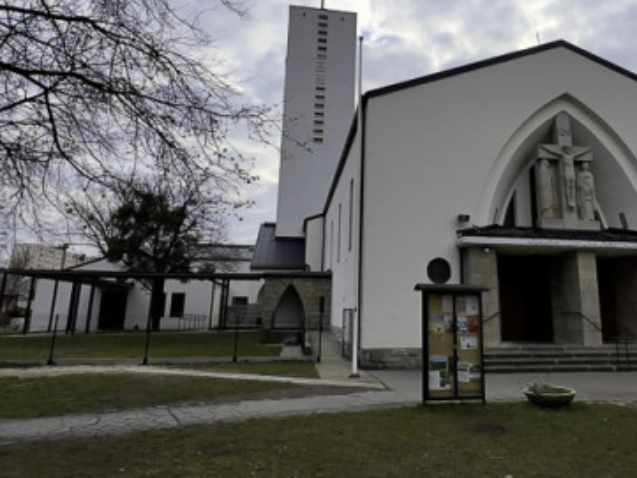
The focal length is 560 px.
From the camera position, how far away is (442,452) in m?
6.87

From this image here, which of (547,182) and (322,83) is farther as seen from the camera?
(322,83)

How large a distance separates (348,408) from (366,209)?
26.6ft

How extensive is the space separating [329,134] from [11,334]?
23236mm

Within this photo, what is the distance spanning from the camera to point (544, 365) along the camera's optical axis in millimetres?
16010

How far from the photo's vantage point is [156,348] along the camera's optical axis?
998 inches

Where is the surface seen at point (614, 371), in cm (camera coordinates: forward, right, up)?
(1593, 896, -395)

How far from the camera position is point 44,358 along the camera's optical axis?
64.9 feet

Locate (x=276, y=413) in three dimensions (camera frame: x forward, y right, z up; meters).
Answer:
(9.62, -0.56, -2.78)

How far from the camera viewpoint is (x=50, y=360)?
17.4 m

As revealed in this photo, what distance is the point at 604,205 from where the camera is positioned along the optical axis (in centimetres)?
2018

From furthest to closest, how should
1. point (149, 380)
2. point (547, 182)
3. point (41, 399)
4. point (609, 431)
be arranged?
point (547, 182) > point (149, 380) > point (41, 399) > point (609, 431)

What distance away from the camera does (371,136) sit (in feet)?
57.4

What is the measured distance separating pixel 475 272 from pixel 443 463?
1129 centimetres

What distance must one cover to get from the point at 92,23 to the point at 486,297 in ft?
47.9

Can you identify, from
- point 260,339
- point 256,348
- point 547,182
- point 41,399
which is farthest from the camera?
point 260,339

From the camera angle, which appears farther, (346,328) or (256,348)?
(256,348)

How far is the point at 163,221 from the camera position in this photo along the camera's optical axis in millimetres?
35250

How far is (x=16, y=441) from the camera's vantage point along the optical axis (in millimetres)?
8058

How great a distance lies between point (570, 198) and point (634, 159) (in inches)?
123

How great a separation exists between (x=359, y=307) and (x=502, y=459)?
9.48m

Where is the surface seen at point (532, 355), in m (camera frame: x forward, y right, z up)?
(16.34, 6.53, -3.47)

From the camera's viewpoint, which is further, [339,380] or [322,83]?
[322,83]
